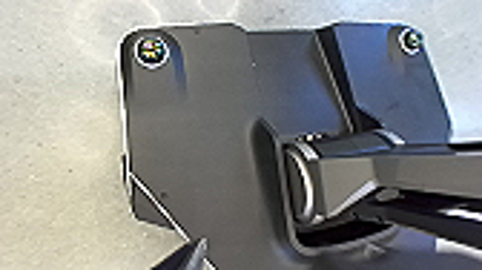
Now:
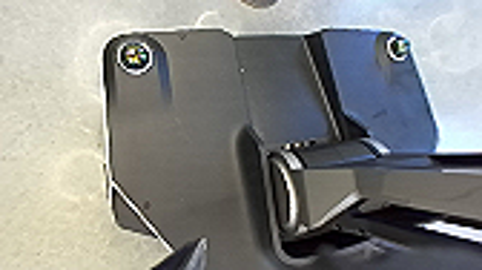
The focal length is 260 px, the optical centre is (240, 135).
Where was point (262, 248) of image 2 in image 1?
[277, 237]
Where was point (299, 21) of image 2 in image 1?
[311, 15]
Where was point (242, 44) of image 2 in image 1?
[254, 38]
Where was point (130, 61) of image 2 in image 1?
[147, 56]
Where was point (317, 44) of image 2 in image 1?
[328, 38]
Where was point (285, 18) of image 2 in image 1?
[296, 12]
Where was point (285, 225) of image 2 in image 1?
[300, 215]
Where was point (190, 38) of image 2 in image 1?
[204, 33]
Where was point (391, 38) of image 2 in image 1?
[403, 33]
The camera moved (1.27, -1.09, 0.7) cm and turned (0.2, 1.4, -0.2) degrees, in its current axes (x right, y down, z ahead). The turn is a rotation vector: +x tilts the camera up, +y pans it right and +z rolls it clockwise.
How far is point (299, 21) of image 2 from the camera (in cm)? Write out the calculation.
In image 1: (311, 15)
Lens distortion: small
With the camera's turn undone = (311, 15) rotated by (-0.2, -1.4, 0.2) degrees = (305, 17)
Disparity in x = 305 - 299 = 6 px, too small to triangulate
Depth by eye ≈ 86.3 cm
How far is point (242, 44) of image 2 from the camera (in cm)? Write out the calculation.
In image 1: (254, 38)
Lens distortion: small
With the camera's turn undone = (254, 38) rotated by (-0.2, -1.4, 0.2) degrees = (248, 39)
Disparity in x = 248 - 242 = 6 px, too small to triangulate
Depth by eye ≈ 53.6 cm
